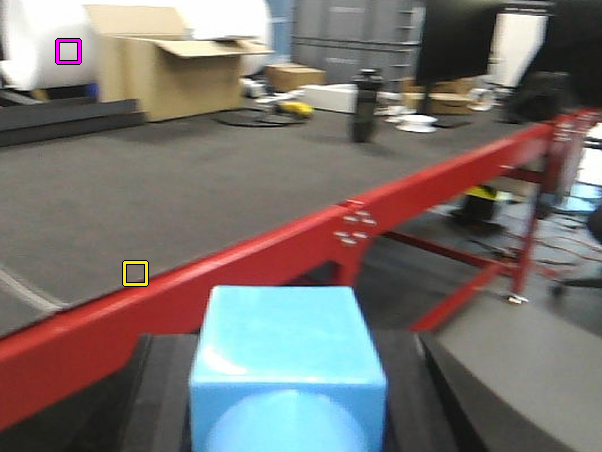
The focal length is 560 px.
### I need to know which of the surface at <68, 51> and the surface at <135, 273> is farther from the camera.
Ranking the surface at <68, 51> and the surface at <135, 273> by depth, the farther comes out as the surface at <68, 51>.

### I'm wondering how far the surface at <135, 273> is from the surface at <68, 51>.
distance from the surface at <68, 51> to the surface at <135, 273> is roughly 49.8 inches

